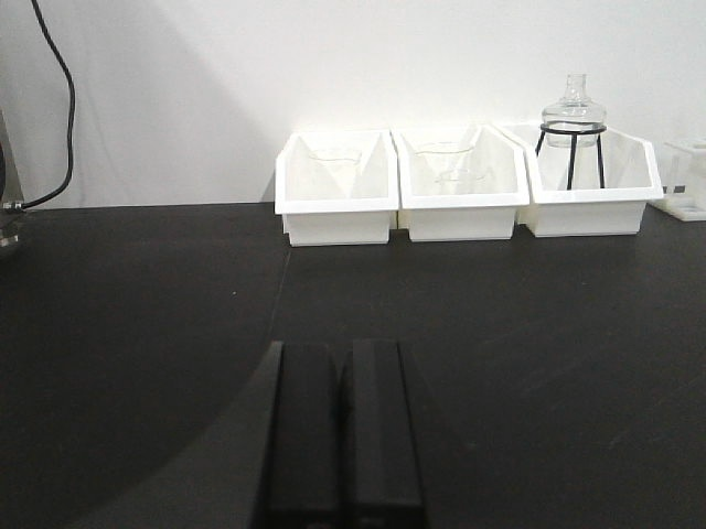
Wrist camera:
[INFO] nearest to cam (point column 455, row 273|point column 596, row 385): Point column 596, row 385
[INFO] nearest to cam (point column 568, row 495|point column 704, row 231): Point column 568, row 495
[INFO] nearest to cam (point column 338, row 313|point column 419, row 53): Point column 338, row 313
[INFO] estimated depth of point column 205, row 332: 20.5 inches
